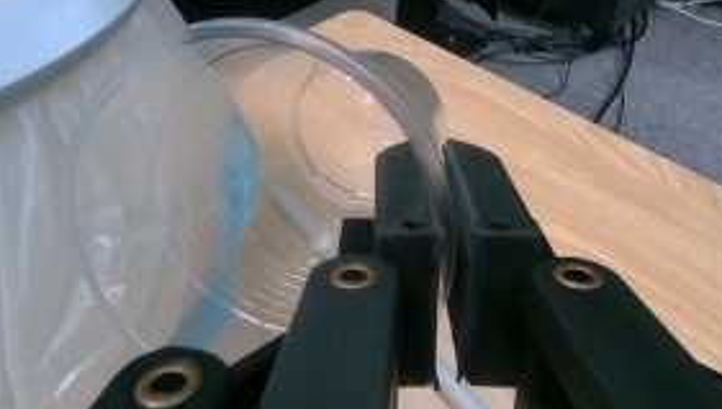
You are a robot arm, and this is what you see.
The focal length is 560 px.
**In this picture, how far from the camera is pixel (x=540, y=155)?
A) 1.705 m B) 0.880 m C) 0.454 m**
C

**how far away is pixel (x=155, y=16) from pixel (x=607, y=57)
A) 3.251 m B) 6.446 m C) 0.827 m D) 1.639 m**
D

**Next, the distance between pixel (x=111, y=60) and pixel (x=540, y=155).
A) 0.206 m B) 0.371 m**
B

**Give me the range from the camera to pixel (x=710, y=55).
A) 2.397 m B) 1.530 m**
B

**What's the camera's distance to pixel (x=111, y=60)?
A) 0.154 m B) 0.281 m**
A

